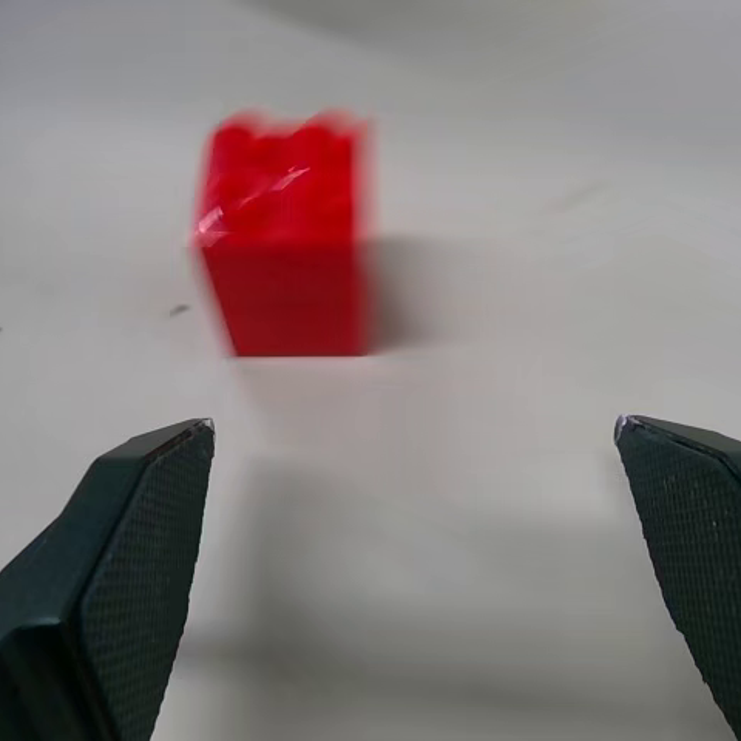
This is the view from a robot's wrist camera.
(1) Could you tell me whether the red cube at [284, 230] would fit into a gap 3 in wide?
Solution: Yes.
